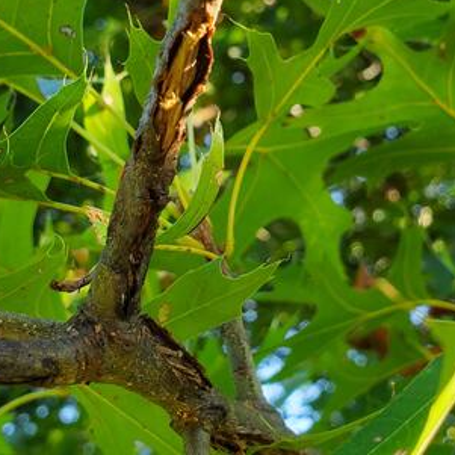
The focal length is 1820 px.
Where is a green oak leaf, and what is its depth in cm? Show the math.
Pixel: (206, 298)
Edge pixels: (156, 318), (277, 268)
Size in the image = √((277 − 156)² + (318 − 268)²) = 131 px
Actual size ≈ 2.7 cm
Distance from the camera = focal length × actual size ÷ size in the image = 1820 × 2.7 ÷ 131 = 37.5 cm
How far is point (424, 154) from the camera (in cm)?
52.3
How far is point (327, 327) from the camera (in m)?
0.49
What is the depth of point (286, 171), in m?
0.48
